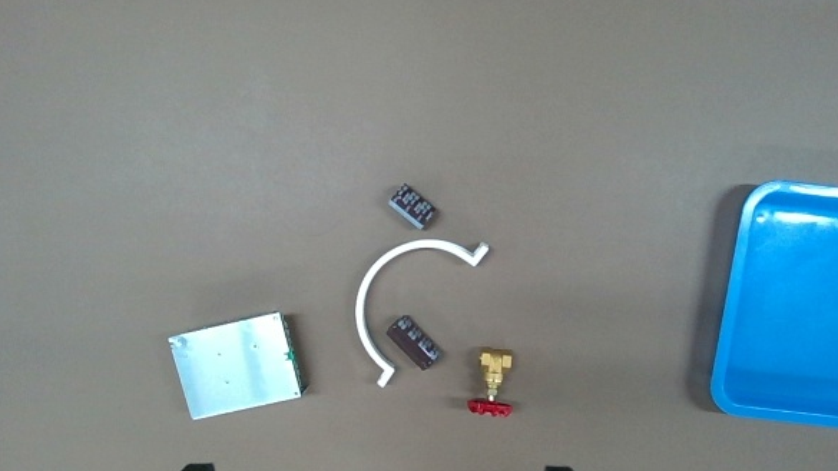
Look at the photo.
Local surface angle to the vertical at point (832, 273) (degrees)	90 degrees
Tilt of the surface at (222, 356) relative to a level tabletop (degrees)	1 degree
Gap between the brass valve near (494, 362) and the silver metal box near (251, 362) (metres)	0.197 m
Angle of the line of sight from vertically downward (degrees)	1 degree
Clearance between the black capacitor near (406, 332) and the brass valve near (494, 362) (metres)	0.045 m
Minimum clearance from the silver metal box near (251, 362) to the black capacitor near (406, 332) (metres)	0.104 m
